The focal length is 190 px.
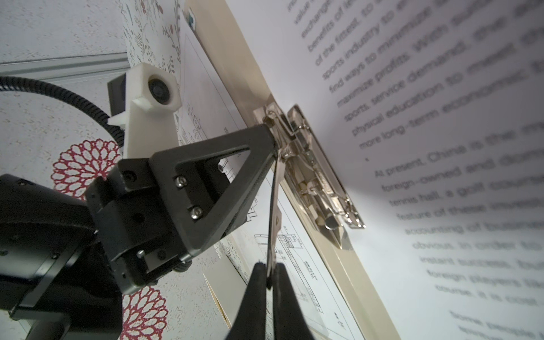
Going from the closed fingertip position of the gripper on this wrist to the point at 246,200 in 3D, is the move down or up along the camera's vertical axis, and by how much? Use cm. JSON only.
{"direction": "up", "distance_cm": 2.8}

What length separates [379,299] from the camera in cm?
11.1

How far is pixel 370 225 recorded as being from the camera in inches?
3.77

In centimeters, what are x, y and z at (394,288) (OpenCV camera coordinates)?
(6.5, 6.1, 10.0)

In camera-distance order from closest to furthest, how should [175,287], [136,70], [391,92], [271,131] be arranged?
[391,92]
[271,131]
[136,70]
[175,287]

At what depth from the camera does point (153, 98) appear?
14.5cm

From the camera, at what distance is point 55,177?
1.448ft

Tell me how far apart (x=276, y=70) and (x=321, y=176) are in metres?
0.06

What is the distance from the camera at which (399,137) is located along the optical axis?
7.1cm

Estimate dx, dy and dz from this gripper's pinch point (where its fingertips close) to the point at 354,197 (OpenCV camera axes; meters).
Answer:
(0.044, -0.035, 0.002)

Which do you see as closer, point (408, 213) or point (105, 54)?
point (408, 213)

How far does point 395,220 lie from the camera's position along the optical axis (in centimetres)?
8.4

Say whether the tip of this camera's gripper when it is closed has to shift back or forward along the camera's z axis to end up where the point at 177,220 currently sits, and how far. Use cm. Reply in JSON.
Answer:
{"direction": "forward", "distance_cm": 2.0}

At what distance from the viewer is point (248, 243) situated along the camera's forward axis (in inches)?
10.87

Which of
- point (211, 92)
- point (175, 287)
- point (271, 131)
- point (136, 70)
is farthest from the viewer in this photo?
point (175, 287)

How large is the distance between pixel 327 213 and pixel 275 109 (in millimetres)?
67

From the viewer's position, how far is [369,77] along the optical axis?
70 mm

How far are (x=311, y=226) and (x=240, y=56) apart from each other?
0.382ft

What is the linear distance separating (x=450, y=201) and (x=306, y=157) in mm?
62

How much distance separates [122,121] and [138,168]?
58mm

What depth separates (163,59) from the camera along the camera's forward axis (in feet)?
0.81

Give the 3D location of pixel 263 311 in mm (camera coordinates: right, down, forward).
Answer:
(-3, 47, 65)

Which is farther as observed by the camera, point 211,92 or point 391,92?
point 211,92

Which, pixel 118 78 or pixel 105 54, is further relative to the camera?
pixel 105 54

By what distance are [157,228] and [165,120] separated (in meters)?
0.09

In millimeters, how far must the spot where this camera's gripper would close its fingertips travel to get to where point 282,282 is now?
19

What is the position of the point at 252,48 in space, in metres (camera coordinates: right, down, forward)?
(-0.011, -0.063, 0.110)
